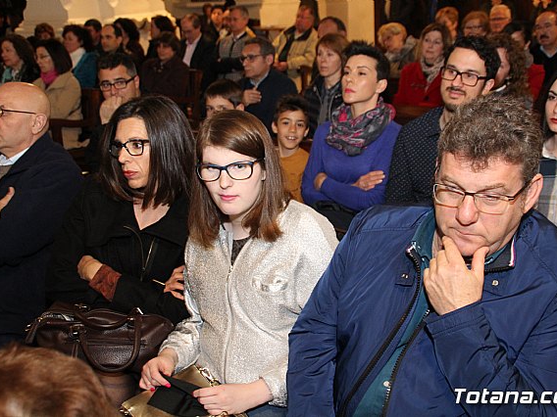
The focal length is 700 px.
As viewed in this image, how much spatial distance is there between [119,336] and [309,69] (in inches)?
201

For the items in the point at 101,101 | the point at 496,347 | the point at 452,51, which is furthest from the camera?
the point at 101,101

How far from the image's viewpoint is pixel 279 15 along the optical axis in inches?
440

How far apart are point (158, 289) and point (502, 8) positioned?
23.2 ft

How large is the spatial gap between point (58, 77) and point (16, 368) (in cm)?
577

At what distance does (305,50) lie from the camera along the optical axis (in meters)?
7.71

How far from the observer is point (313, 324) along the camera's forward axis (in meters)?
1.93

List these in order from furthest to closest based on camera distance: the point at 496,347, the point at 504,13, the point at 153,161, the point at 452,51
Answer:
the point at 504,13 > the point at 452,51 > the point at 153,161 > the point at 496,347

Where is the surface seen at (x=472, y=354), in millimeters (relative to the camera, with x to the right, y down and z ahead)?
(427, 323, 1532)

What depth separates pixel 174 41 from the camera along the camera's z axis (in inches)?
306

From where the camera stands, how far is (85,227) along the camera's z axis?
2690 mm

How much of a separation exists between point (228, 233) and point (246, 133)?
0.34 meters

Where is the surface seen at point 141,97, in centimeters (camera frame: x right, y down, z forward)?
(-54, -44, 275)

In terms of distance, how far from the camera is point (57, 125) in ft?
19.1

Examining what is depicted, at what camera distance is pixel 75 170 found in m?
3.13

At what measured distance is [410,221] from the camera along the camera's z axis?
73.2 inches

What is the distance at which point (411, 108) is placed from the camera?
16.6 feet

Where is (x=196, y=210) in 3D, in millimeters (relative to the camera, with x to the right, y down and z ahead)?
(-267, 8, 2279)

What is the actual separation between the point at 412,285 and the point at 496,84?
250 cm

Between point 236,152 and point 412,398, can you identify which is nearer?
point 412,398

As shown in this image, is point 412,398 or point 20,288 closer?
point 412,398

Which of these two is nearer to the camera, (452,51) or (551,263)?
(551,263)

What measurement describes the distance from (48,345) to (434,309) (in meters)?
1.37
